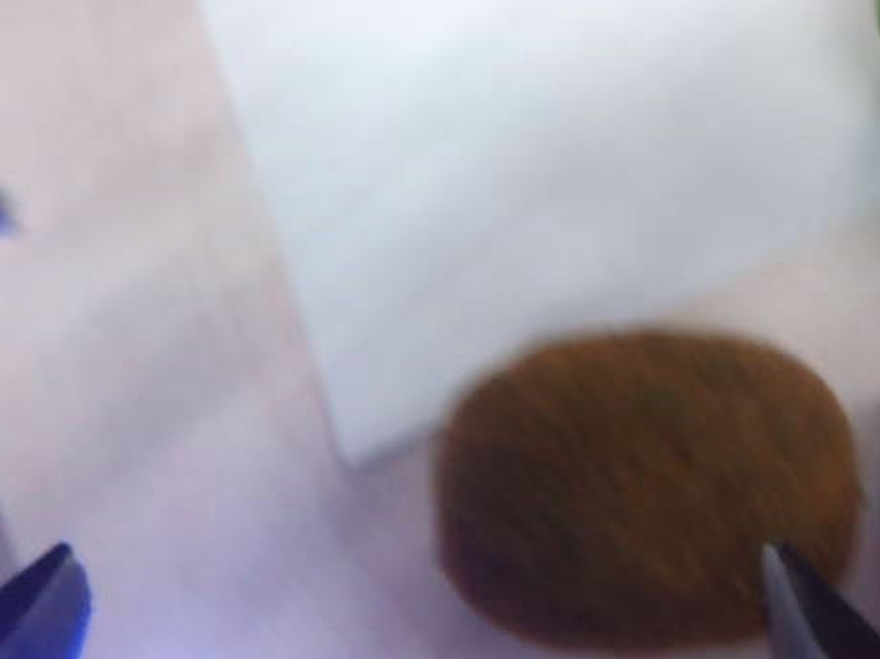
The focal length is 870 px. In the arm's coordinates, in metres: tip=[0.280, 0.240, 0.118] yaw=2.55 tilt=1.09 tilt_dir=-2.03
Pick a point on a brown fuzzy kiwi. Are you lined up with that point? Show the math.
Brown fuzzy kiwi: at (620, 474)
Spot straight below the gripper: (508, 599)
Gap right in the image ≈ 0.019 m
Gap up in the image ≈ 0.015 m
Image right, in the arm's axes = (cos(yaw), sin(yaw)) = (cos(2.55), sin(2.55)) = (-0.830, 0.558)
Image up, in the arm's axes = (-sin(yaw), cos(yaw)) = (-0.558, -0.830)
Move = gap right · image right + gap up · image up = 0.019 · (-0.830, 0.558) + 0.015 · (-0.558, -0.830) = (-0.024, -0.002) m
Target = tip + move = (0.280, 0.240) + (-0.024, -0.002) = (0.256, 0.238) m
Length of the move = √((-0.024)² + (-0.002)²) = 0.024 m
Lined up (within 0.02 m)? 0.024 ≥ 0.02, so no
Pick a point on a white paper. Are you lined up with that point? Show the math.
White paper: at (556, 68)
Spot straight below the gripper: (508, 599)
Gap right in the image ≈ 0.001 m
Gap up in the image ≈ 0.135 m
Image right, in the arm's axes = (cos(yaw), sin(yaw)) = (cos(2.55), sin(2.55)) = (-0.830, 0.558)
Image up, in the arm's axes = (-sin(yaw), cos(yaw)) = (-0.558, -0.830)
Move = gap right · image right + gap up · image up = 0.001 · (-0.830, 0.558) + 0.135 · (-0.558, -0.830) = (-0.076, -0.111) m
Target = tip + move = (0.280, 0.240) + (-0.076, -0.111) = (0.204, 0.129) m
Length of the move = √((-0.076)² + (-0.111)²) = 0.135 m
Lined up (within 0.02 m)? 0.135 ≥ 0.02, so no
